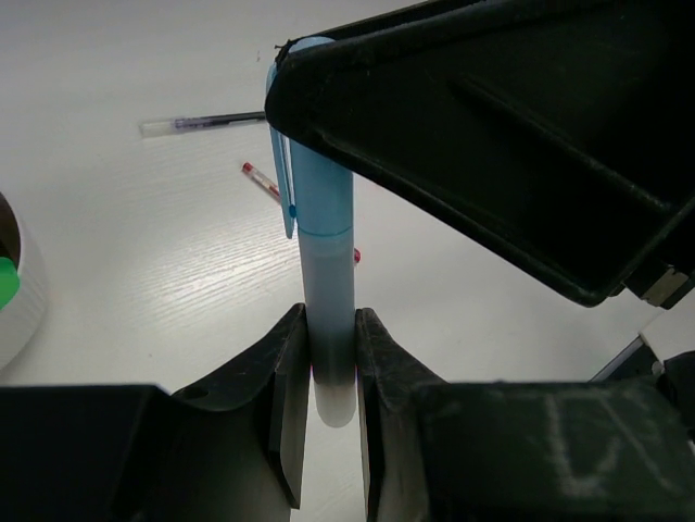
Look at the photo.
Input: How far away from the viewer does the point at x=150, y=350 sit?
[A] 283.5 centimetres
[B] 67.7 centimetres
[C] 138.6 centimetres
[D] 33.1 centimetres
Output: D
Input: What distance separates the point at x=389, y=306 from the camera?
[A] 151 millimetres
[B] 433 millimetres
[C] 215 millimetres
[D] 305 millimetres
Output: B
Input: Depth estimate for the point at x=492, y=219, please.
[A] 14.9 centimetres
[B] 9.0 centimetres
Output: B
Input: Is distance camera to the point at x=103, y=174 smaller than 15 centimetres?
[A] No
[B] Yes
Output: A
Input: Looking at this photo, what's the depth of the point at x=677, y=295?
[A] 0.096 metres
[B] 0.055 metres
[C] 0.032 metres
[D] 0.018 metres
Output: A
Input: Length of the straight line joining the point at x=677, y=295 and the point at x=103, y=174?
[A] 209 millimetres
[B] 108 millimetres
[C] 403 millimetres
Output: C
